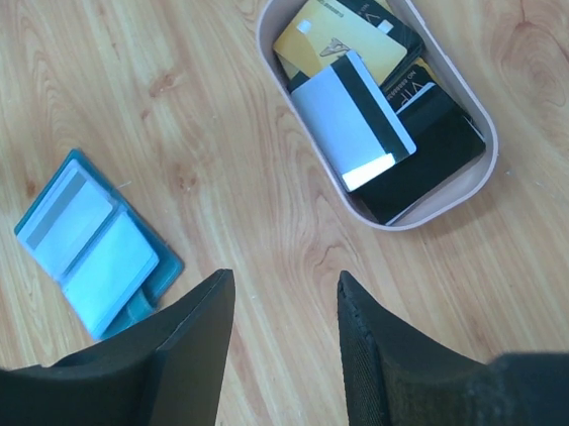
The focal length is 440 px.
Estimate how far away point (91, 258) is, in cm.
37.5
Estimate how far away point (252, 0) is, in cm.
35.5
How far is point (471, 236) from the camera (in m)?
0.297
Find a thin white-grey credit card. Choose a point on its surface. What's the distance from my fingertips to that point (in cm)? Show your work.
Where the fingertips would meet: at (281, 278), depth ~ 14.9 cm
Thin white-grey credit card: at (364, 140), depth ~ 29.4 cm
Ahead = object depth - fingertip depth = 29.4 - 14.9 = 14.5 cm
Right of the fingertips ~ 5.0 cm
Down from the fingertips ~ -7.4 cm
Total distance = sqrt(ahead**2 + right**2 + down**2) = sqrt(14.5**2 + 5.0**2 + (-7.4)**2) = 17.0 cm
